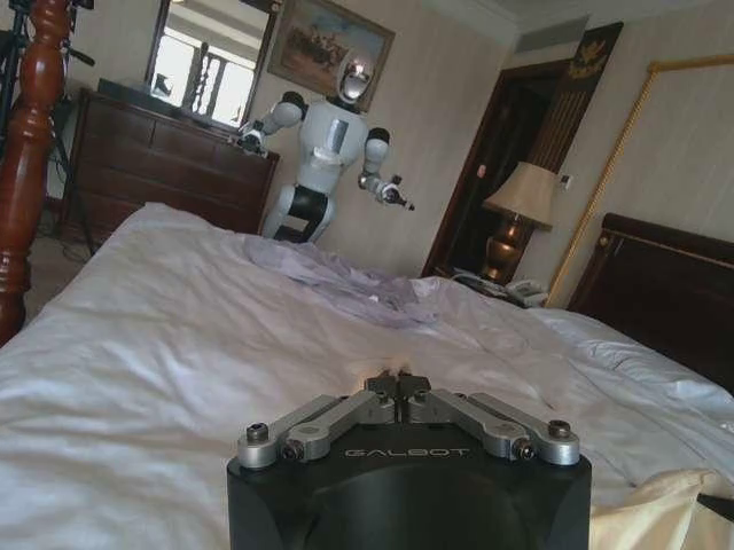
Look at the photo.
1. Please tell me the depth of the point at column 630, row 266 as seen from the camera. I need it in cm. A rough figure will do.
The camera is 215 centimeters from the point at column 630, row 266.
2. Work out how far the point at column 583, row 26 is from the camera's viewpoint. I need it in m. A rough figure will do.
2.92 meters or so.
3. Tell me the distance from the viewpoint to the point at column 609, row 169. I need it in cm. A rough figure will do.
Close to 245 centimeters.
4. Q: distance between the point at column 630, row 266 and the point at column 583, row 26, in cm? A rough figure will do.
My estimate is 177 centimeters.
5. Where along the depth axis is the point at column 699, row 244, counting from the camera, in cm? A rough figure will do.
That's 188 centimeters.
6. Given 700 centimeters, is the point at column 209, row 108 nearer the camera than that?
Yep.
